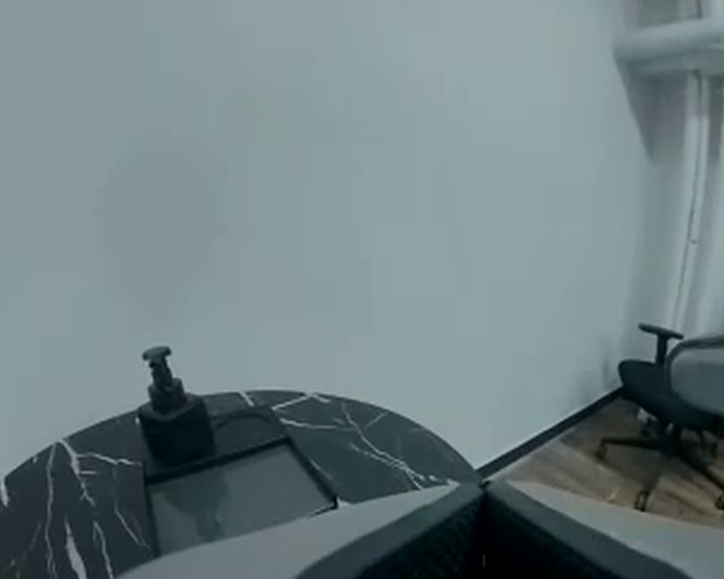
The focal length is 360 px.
camera-to-pixel column 247, row 448 distance (m): 0.49
camera-to-pixel column 292, row 393 distance (m): 0.81
camera-to-pixel column 268, row 190 distance (m): 0.85
camera-to-pixel column 689, row 391 distance (m): 0.09
